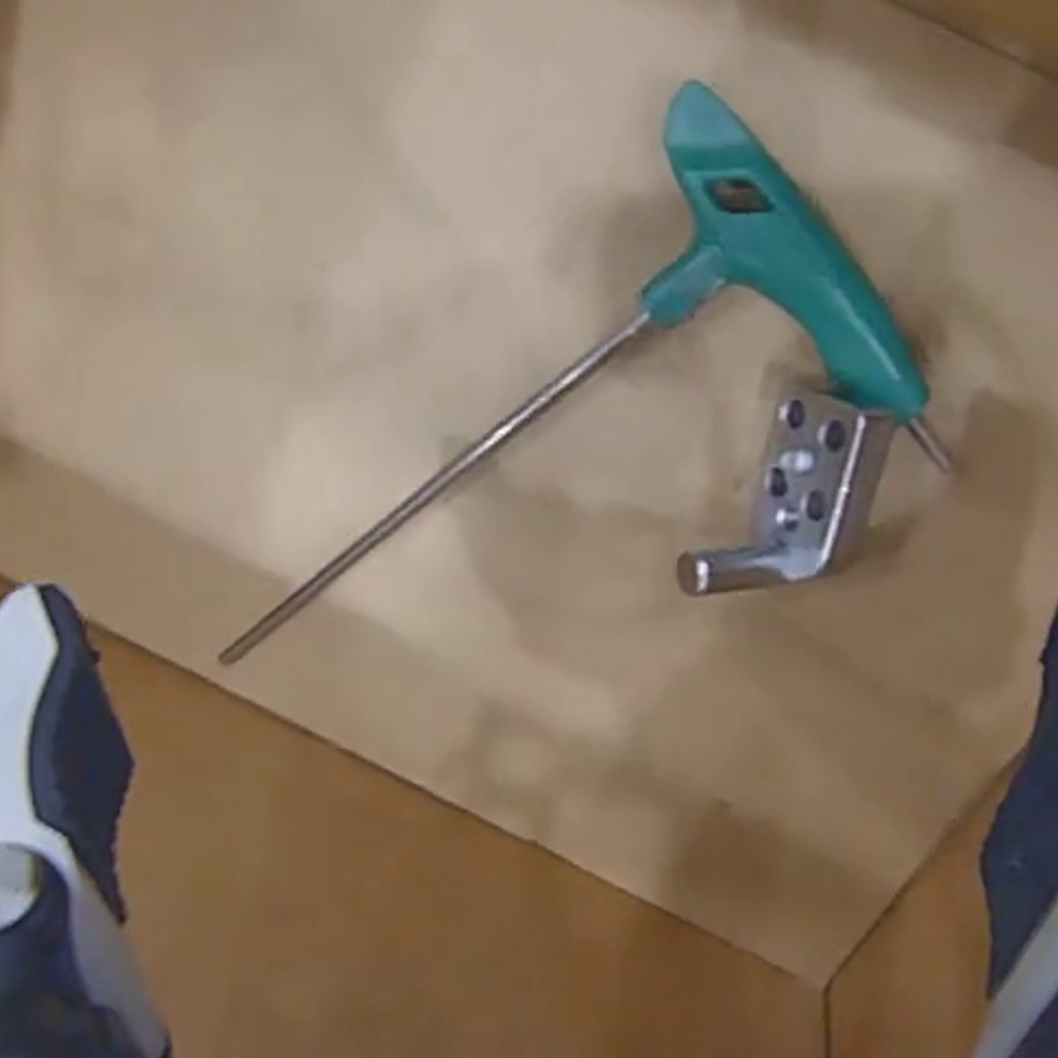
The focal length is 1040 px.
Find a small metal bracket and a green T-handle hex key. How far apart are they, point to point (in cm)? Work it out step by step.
Small metal bracket: at (806, 495), depth ≈ 21.2 cm
Green T-handle hex key: at (784, 264), depth ≈ 19.8 cm
Difference in the image plane ≈ 4.4 cm
Depth difference = 21.2 - 19.8 = 1.4 cm
Distance = √(difference in the image plane² + depth difference²) = √(4.4² + 1.4²) = 4.6 cm
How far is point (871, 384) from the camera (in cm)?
20.5
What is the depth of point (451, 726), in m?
0.269
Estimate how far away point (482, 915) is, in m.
0.250
